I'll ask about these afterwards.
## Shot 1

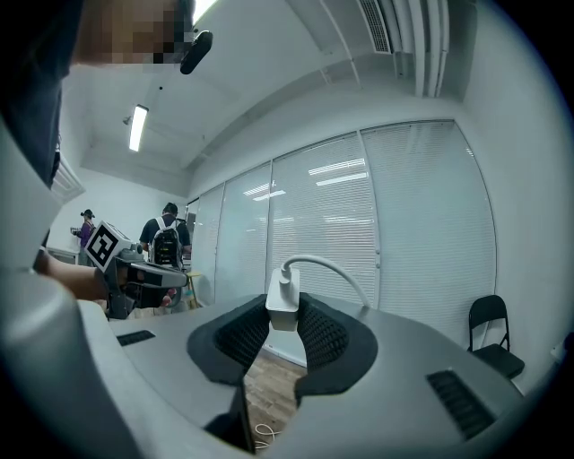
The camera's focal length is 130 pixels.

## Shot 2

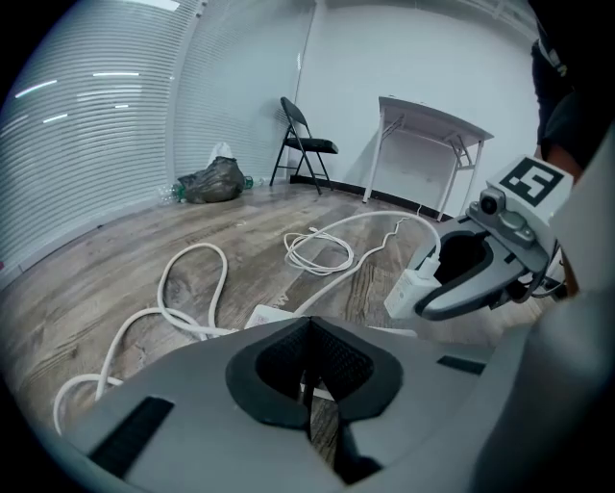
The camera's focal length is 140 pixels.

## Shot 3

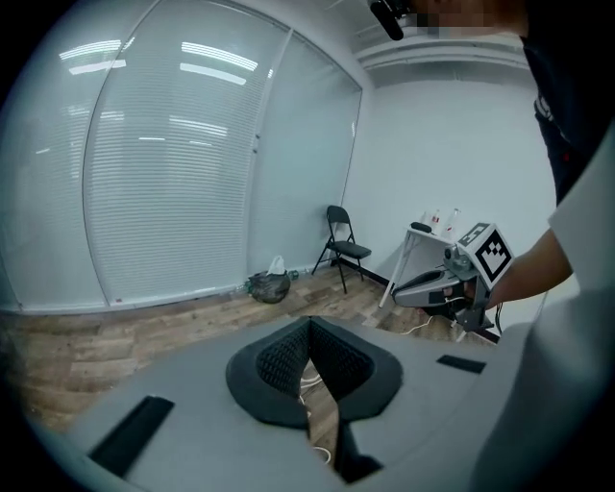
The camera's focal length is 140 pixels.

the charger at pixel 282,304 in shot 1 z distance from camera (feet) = 0.3
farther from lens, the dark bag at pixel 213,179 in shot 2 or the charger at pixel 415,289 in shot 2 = dark bag
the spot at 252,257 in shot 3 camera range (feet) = 3.8
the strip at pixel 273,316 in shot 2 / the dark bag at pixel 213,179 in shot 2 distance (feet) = 2.3
